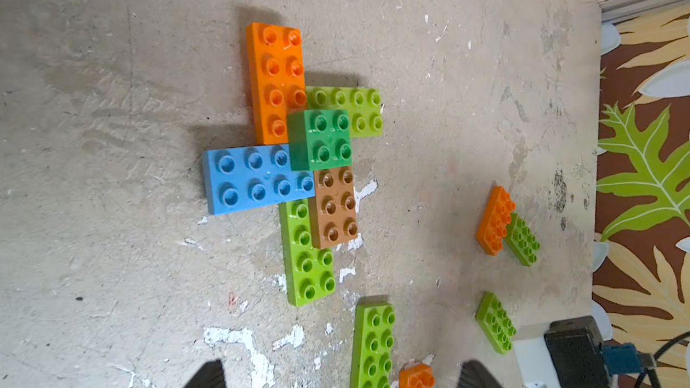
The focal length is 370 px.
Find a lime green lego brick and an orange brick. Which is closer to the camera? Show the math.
Lime green lego brick: pixel (308, 263), depth ≈ 23.6 cm
Orange brick: pixel (275, 44), depth ≈ 21.3 cm
Comparison: 21.3 < 23.6
Closer: orange brick
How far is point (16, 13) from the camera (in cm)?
15.6
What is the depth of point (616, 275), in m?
0.653
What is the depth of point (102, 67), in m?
0.175
